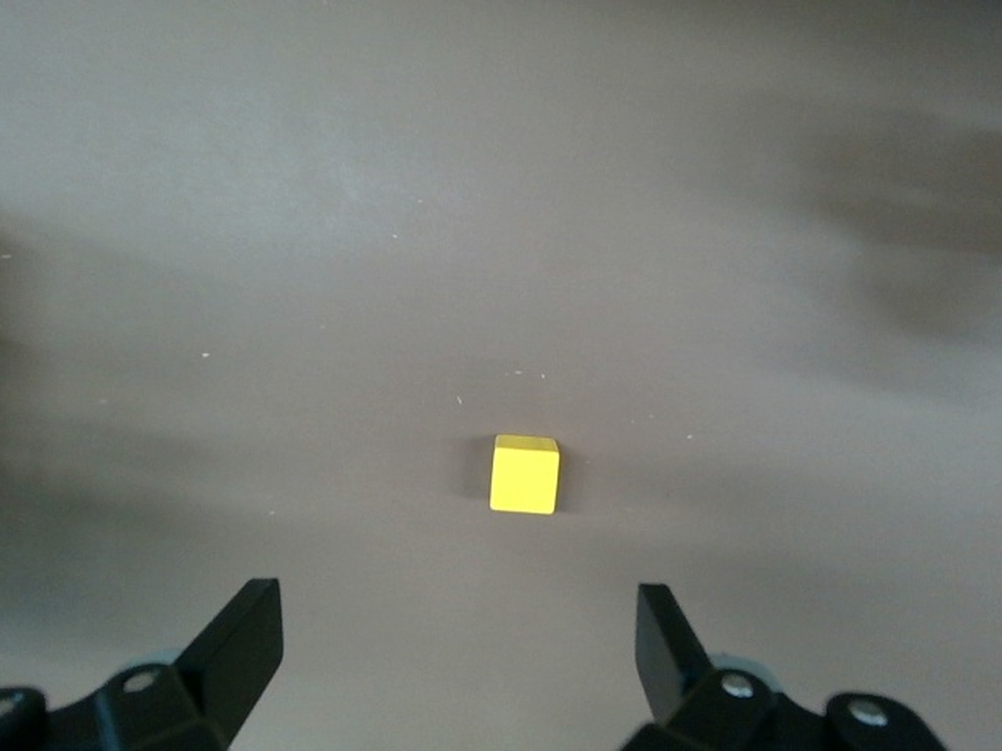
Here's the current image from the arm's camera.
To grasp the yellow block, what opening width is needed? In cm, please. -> About 5.2 cm across.
